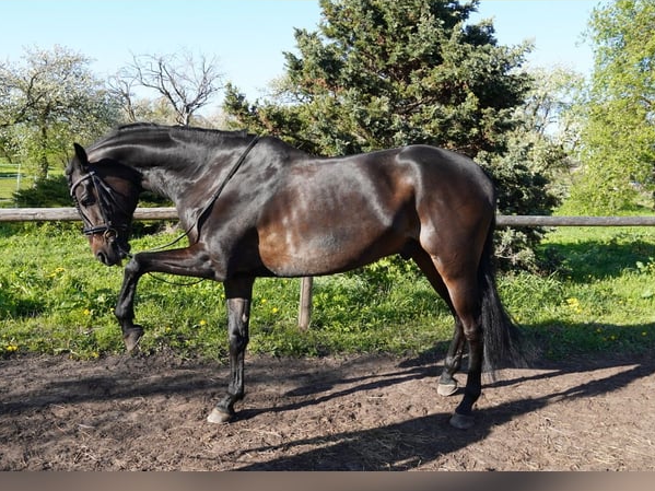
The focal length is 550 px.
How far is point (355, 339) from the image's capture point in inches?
212

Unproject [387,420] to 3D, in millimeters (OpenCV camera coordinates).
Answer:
(405, 1177, 3732)

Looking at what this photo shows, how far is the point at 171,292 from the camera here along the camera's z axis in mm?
6264

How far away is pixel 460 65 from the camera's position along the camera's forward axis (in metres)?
7.09

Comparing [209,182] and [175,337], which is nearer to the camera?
[209,182]

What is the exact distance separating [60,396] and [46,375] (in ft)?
1.58

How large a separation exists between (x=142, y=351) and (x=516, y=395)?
3.13m

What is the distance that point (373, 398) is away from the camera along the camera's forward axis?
411cm

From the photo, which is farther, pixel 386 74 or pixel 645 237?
pixel 645 237

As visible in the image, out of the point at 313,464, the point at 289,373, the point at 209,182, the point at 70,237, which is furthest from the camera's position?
the point at 70,237

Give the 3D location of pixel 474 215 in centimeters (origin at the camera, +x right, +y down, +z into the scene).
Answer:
(98, -20, 367)

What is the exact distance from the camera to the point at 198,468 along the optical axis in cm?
299

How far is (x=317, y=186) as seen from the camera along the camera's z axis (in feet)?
11.7

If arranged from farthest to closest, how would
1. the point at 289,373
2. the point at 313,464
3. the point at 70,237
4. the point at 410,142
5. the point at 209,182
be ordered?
the point at 70,237
the point at 410,142
the point at 289,373
the point at 209,182
the point at 313,464

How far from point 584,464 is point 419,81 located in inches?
209

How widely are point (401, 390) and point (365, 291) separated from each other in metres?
2.42

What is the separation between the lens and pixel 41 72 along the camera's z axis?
71.1 ft

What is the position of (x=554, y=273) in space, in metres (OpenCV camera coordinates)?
(3.21, 0.40, 7.81)

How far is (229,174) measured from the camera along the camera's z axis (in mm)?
3596

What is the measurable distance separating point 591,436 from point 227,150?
3017 mm

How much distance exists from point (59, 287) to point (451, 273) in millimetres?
4433

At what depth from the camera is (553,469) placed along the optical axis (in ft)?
10.3

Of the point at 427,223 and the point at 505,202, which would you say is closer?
the point at 427,223
